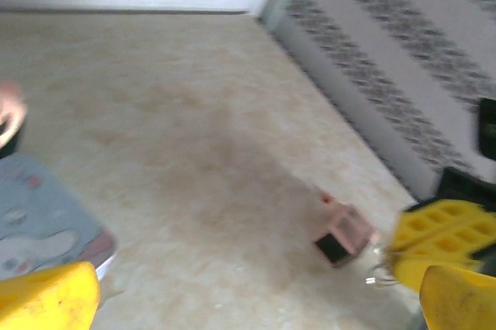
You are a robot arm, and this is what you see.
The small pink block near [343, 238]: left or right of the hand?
Right
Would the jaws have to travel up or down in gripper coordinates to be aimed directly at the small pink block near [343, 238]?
Down
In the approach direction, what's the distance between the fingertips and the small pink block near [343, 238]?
286 millimeters
